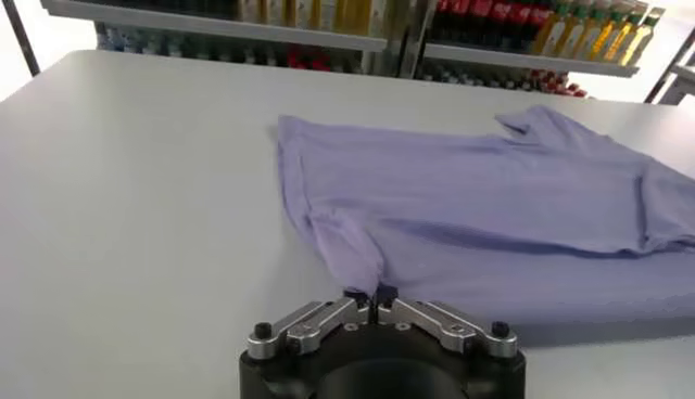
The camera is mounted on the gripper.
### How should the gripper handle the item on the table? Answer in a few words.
Pinch an edge and lift gently

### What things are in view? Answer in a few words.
Cloth, table, bottles, shelves, gripper

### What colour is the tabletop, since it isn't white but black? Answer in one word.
White

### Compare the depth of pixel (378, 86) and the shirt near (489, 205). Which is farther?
Pixel (378, 86)

